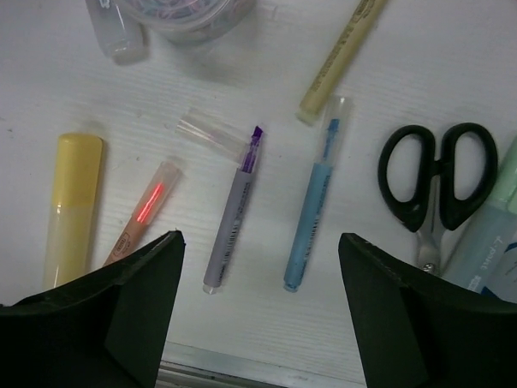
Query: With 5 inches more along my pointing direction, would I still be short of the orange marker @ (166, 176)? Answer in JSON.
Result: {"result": false}
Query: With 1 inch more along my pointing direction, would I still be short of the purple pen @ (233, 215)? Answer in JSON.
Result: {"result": true}
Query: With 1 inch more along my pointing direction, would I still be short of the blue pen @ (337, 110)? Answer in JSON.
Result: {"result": true}
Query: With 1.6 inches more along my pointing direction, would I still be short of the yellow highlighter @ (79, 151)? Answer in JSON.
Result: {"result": true}
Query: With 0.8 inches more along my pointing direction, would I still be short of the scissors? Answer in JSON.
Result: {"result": true}
